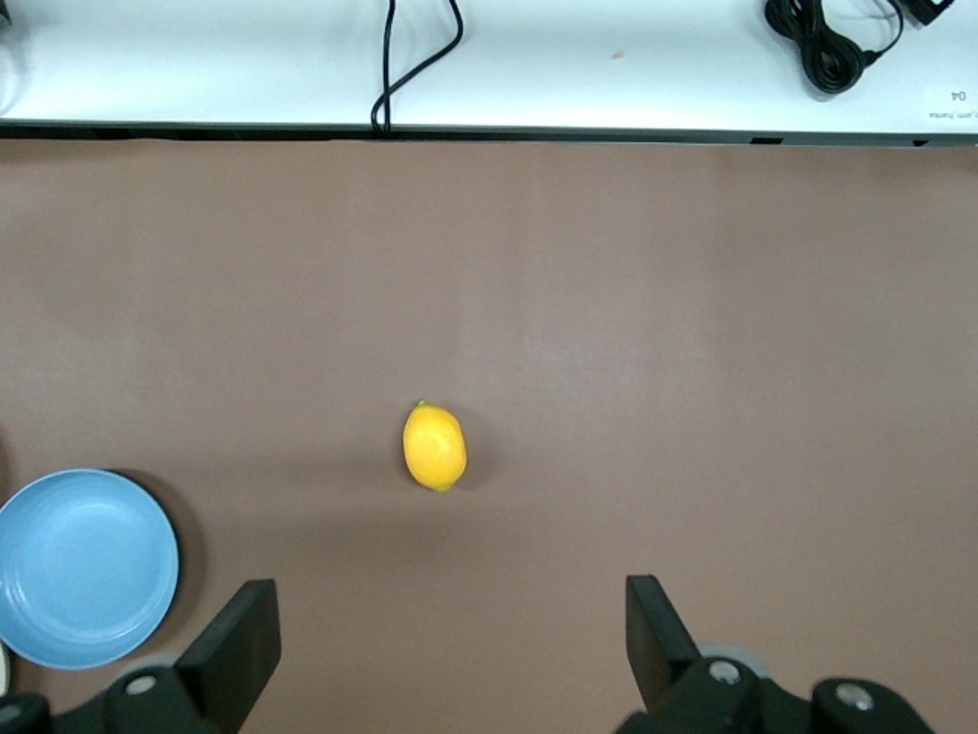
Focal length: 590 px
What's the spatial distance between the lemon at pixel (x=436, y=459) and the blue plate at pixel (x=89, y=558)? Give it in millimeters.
382

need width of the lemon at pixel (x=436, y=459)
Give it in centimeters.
6.0

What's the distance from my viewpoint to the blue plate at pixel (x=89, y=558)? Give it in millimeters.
607

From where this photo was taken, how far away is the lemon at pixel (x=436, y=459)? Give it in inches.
22.4

